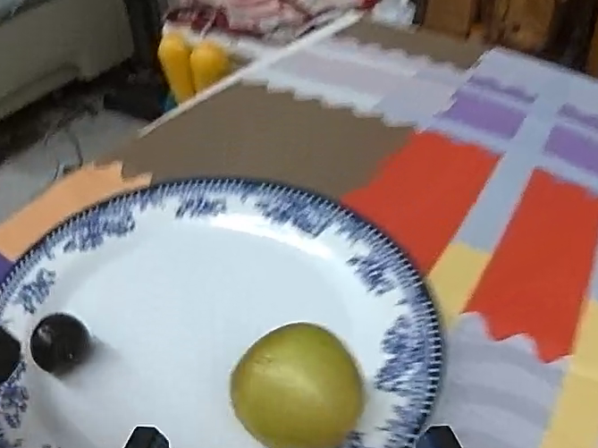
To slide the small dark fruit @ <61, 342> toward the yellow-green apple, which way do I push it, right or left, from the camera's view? right
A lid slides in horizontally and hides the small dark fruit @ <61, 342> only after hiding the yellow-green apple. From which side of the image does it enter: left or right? right
